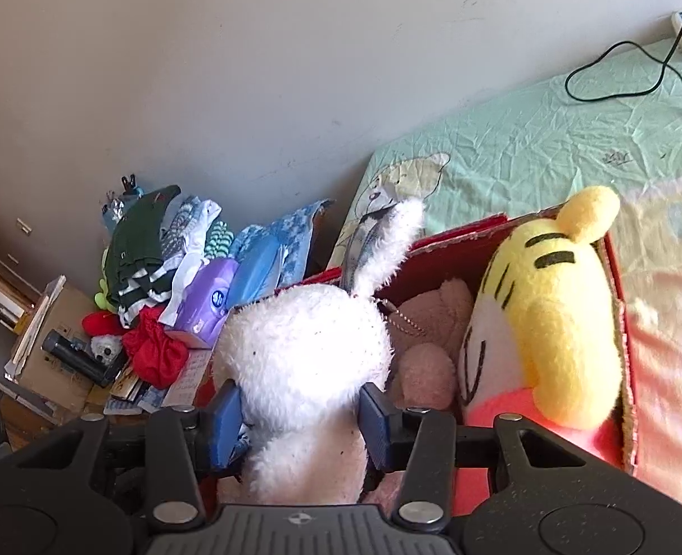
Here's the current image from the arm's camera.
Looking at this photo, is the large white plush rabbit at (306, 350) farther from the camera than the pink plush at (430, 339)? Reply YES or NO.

NO

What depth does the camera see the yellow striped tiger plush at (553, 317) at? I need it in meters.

0.123 meters

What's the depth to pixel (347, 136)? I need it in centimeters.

70.5 centimeters

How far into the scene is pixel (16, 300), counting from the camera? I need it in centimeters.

140.3 centimeters

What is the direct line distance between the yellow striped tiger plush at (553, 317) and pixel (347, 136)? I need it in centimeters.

63.9 centimeters

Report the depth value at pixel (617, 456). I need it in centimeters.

11.1 centimeters

